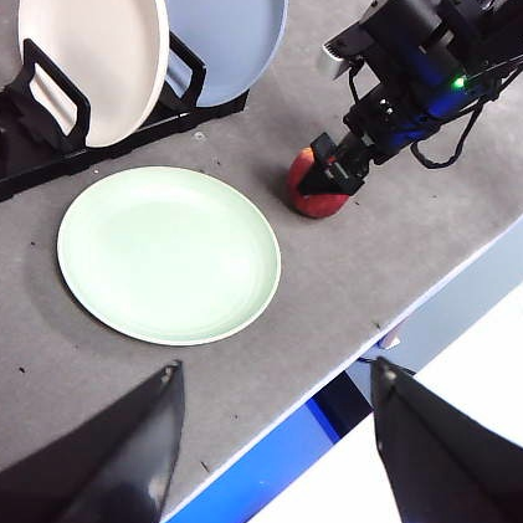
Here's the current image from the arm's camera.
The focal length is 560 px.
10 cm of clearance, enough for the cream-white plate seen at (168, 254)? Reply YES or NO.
NO.
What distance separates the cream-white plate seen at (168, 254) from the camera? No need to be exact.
53 cm.
